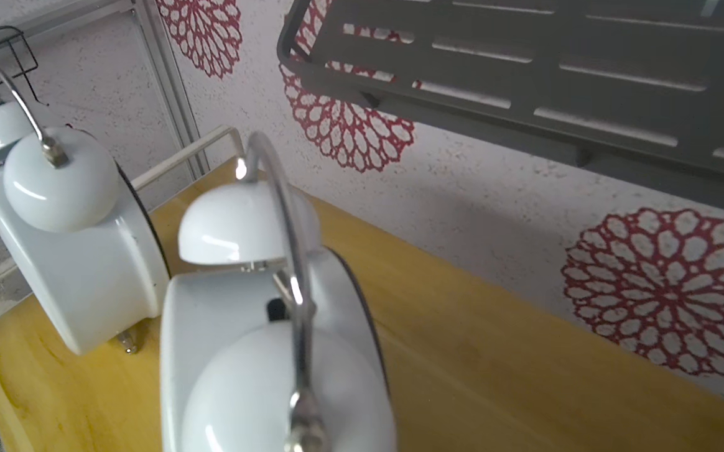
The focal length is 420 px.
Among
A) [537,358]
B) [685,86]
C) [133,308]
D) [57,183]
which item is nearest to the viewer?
[57,183]

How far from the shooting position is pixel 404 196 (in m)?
0.554

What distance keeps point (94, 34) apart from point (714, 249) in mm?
783

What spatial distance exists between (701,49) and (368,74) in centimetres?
20.6

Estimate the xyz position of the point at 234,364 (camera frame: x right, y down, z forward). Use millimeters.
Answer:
(-23, 23, 70)

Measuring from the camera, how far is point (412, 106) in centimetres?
34.3

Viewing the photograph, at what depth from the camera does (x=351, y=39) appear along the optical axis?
380mm

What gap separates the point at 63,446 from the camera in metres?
0.152

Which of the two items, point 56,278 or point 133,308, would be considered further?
point 133,308

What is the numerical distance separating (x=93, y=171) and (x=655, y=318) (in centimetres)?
48.7

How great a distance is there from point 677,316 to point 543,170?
0.555 feet

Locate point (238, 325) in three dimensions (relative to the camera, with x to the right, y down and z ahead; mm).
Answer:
(-28, 21, 90)

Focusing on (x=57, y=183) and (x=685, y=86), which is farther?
(x=685, y=86)

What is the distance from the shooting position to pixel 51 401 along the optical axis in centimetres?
16.6

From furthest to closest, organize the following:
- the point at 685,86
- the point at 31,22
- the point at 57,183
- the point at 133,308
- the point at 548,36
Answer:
the point at 31,22
the point at 548,36
the point at 685,86
the point at 133,308
the point at 57,183

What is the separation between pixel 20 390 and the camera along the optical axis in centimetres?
17.0

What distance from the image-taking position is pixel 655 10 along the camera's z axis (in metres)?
0.286

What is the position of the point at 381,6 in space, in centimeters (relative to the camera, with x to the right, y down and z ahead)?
(1.2, -17.0, 37.4)

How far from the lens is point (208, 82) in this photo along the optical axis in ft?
2.215

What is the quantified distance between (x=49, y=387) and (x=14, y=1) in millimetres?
592

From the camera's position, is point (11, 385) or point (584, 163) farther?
point (584, 163)

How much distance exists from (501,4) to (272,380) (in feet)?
1.071

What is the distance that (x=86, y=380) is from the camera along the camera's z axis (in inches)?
6.88
